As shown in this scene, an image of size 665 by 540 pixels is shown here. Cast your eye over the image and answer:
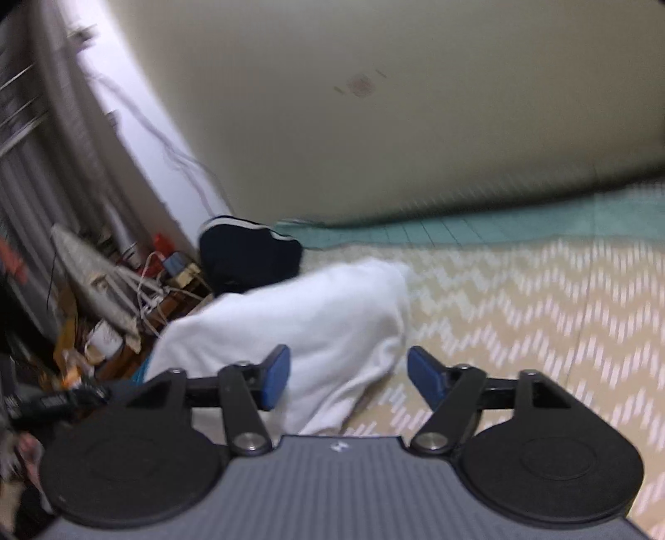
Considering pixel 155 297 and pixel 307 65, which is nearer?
pixel 307 65

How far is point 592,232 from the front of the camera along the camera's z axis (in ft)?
0.754

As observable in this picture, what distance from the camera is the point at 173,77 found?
0.533 m

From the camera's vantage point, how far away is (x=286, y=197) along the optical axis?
24.09 inches

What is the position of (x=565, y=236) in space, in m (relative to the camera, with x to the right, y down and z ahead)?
(0.227, -0.043, 0.251)

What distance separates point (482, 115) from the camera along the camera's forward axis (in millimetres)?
318

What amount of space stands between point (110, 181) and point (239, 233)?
2.491 feet

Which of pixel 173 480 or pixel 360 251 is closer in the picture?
pixel 173 480

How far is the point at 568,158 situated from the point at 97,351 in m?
1.046

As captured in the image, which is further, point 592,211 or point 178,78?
point 178,78

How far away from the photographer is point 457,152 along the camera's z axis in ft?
1.225

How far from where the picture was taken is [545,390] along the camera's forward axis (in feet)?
0.241

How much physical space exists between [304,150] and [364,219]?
0.164 meters

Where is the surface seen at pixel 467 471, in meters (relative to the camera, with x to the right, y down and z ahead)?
(0.023, 0.035, 0.045)

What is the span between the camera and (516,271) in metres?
0.265

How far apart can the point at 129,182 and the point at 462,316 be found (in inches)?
36.33

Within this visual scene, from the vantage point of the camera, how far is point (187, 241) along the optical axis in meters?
0.713
